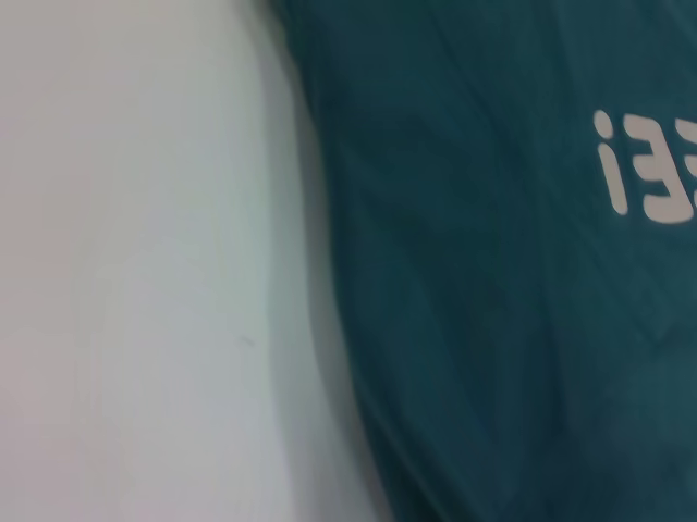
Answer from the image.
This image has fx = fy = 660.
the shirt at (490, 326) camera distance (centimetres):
23.1
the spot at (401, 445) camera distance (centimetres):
20.1
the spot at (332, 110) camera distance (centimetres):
23.1
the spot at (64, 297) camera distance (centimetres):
17.8
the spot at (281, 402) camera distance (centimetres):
19.6
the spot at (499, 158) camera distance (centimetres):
26.1
